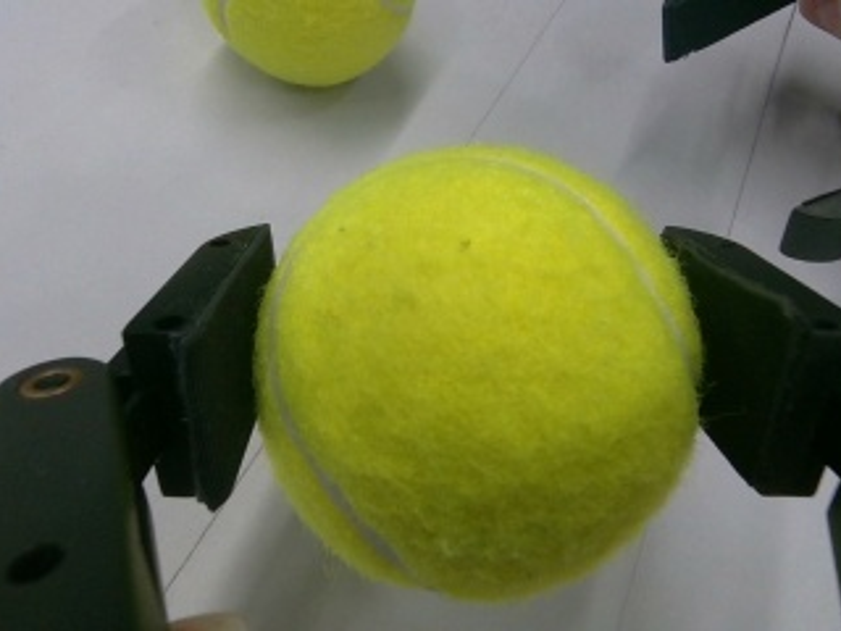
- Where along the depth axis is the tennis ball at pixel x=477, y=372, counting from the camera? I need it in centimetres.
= 7.1
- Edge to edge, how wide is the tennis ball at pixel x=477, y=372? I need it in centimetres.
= 6.5
